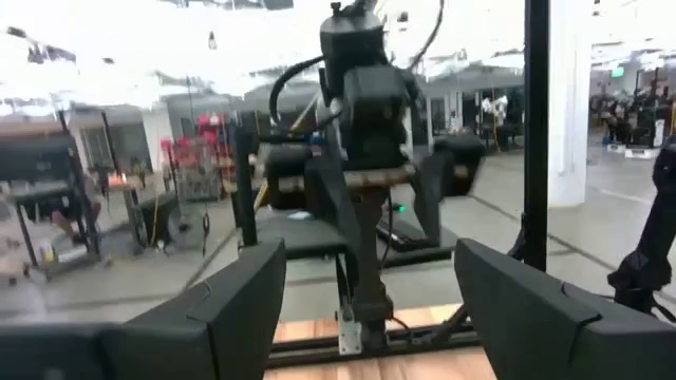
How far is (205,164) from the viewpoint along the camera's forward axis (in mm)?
4208

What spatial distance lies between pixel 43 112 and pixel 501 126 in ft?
18.033

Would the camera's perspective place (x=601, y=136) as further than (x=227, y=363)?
Yes

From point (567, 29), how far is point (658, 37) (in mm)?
1778

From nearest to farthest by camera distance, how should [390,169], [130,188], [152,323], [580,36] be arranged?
[152,323], [390,169], [580,36], [130,188]

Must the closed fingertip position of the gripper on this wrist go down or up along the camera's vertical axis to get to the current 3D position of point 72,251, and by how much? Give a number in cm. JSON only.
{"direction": "down", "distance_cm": 63.7}

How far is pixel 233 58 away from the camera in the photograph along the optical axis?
399.0cm

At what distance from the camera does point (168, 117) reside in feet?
13.332

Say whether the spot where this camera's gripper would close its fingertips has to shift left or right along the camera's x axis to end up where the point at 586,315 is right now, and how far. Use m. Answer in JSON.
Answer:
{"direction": "right", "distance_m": 0.033}

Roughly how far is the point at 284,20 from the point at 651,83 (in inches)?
186.19

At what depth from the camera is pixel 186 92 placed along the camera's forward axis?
4.022 m

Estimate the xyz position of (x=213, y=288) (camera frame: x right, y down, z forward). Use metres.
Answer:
(-0.026, 0.020, 0.071)

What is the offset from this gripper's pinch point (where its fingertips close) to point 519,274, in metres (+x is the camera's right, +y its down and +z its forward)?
(0.030, 0.000, -0.033)

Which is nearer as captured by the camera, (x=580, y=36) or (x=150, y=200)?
(x=580, y=36)

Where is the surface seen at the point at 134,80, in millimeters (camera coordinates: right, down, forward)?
(-2350, -1282, 3863)

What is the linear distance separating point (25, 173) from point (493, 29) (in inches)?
219.04

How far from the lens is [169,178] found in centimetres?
415.9

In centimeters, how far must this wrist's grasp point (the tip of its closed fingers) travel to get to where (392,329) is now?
85.1

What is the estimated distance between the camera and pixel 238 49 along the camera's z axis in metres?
3.962

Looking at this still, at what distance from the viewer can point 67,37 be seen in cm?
355.0

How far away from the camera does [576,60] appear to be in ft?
11.035

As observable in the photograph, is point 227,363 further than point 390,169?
No

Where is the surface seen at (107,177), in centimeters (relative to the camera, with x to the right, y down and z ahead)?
(-277.2, -18.2, 402.1)

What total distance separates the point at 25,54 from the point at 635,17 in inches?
265.98

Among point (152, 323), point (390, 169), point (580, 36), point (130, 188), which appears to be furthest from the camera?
point (130, 188)

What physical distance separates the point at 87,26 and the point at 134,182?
5.600 ft

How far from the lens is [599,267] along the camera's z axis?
2.526 m
